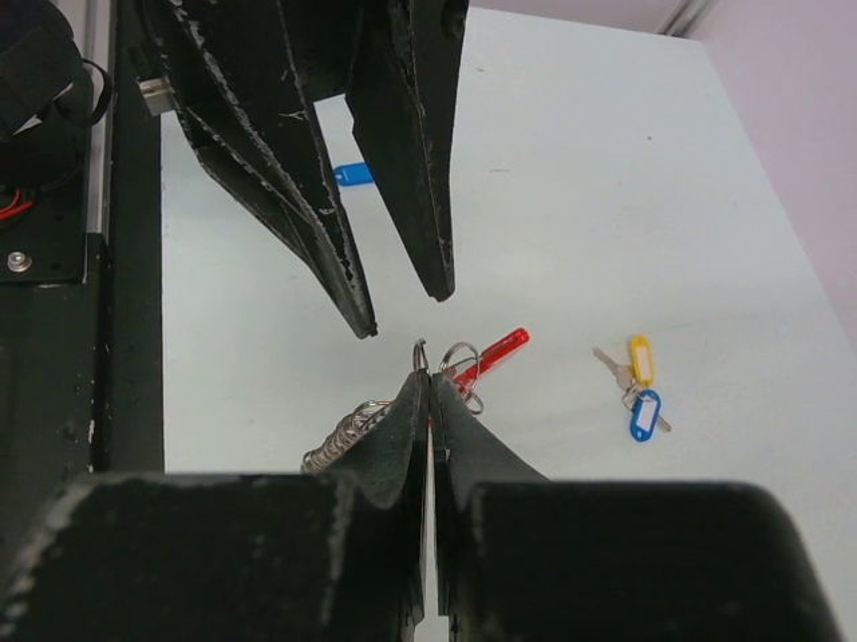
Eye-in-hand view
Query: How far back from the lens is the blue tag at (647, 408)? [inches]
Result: 18 inches
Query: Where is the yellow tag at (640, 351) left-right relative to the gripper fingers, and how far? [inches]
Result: 8 inches right
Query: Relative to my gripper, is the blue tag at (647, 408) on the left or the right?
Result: right
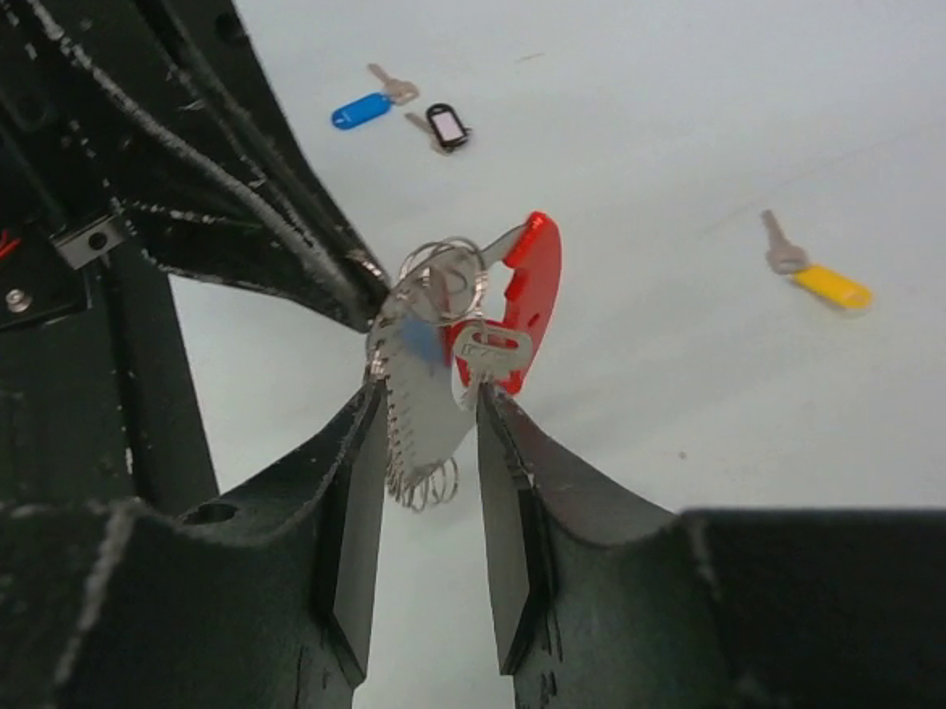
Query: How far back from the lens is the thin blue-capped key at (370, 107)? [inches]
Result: 19 inches
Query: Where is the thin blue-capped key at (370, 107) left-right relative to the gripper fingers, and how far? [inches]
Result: 2 inches left
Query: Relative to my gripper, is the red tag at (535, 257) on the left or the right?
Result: right
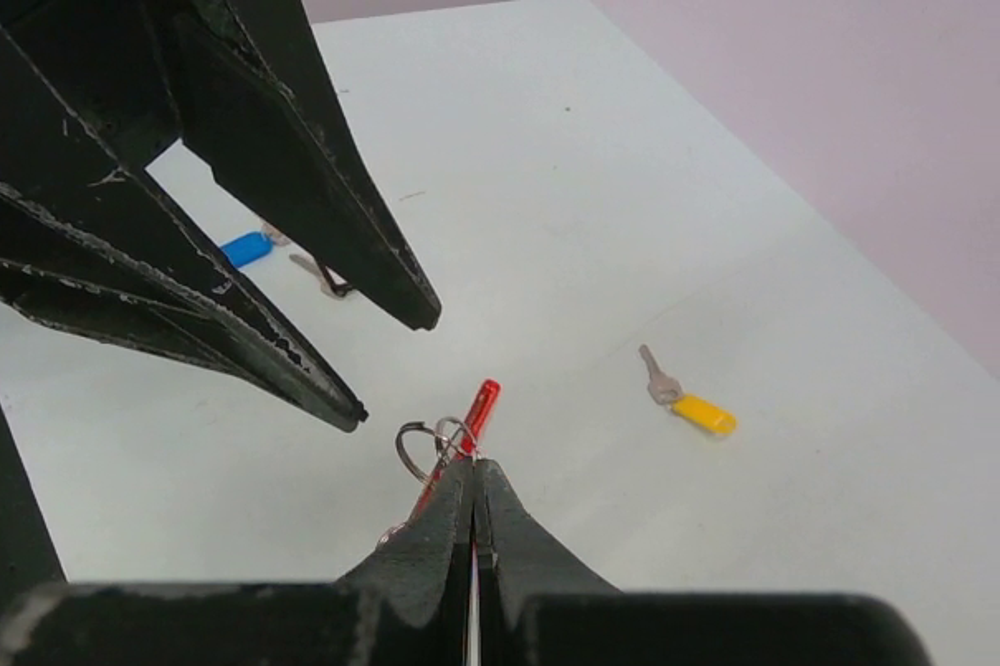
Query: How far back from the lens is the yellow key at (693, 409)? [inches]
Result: 18 inches
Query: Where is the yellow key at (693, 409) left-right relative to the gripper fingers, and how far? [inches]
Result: 6 inches right
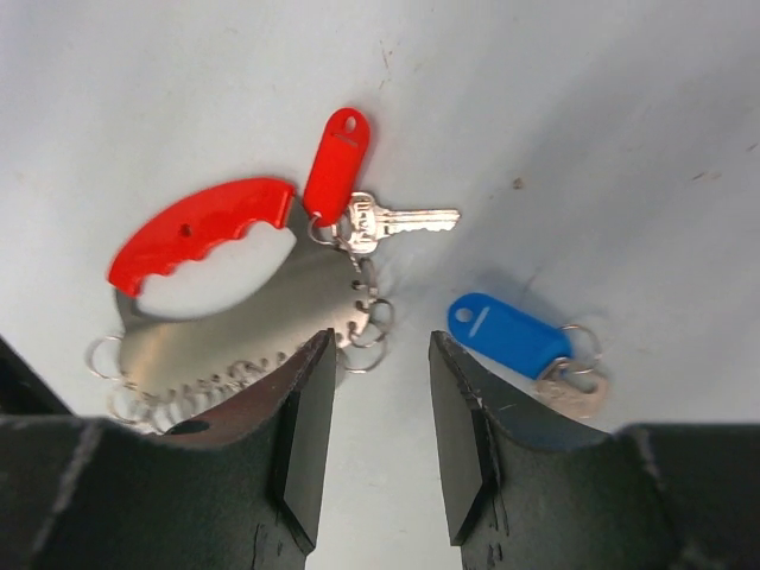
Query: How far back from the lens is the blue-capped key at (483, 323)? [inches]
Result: 7 inches
